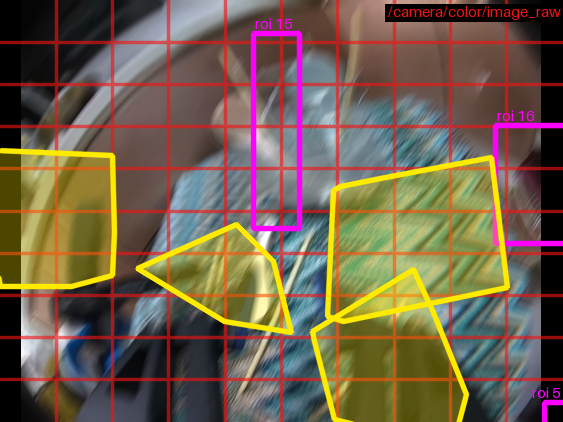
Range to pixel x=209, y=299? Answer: 23.2 centimetres
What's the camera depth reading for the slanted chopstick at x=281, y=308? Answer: 18.5 centimetres
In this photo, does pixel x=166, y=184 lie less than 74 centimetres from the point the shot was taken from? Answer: yes
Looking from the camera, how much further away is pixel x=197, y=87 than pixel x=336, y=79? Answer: 25.5 centimetres
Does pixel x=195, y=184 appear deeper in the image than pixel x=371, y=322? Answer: yes
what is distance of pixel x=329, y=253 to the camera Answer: 20.0 centimetres
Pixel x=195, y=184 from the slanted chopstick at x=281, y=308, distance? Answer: 34.7 centimetres
